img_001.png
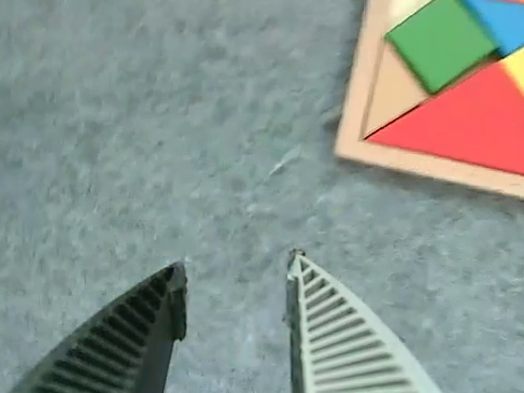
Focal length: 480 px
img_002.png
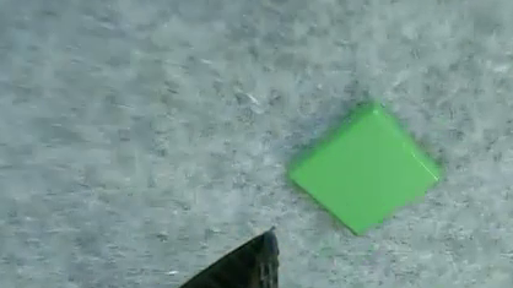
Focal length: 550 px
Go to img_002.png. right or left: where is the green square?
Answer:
right
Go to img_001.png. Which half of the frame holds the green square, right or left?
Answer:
right
